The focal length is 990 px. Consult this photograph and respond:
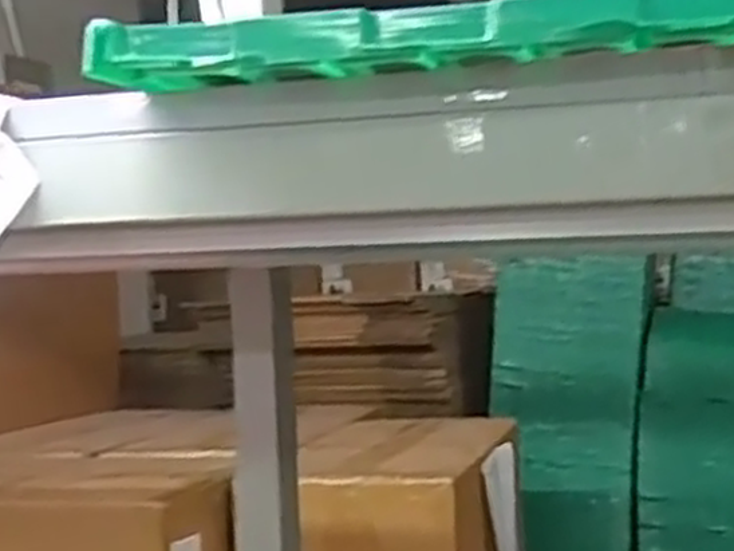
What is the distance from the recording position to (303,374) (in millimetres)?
2677

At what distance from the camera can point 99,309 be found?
2505 millimetres

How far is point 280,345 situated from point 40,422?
157.0cm

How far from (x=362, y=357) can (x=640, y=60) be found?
7.567 ft

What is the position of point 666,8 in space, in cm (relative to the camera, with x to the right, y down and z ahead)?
(10.8, -9.6, 34.5)

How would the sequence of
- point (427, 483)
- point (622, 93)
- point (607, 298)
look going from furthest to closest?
point (607, 298) → point (427, 483) → point (622, 93)

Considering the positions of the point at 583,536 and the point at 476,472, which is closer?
the point at 476,472

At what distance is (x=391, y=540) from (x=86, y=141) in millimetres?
1169

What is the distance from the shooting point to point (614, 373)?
8.350 ft

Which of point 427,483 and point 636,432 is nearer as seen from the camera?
point 427,483

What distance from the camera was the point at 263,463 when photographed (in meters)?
0.908

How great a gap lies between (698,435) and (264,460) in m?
1.837

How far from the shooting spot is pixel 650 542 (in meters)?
2.542

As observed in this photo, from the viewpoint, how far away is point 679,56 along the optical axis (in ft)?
1.234

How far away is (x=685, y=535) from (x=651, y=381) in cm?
40.0

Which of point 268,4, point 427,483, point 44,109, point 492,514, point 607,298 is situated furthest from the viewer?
point 607,298

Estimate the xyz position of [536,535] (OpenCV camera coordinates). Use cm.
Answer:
(44.2, 67.7, 255.9)

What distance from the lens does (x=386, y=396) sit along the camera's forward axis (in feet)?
8.757

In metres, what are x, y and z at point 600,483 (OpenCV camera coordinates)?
(0.614, 0.547, 2.561)

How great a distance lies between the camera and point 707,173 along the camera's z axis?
385 millimetres

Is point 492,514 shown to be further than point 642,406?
No

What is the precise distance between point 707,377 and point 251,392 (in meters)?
1.825

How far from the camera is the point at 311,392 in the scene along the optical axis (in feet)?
8.816
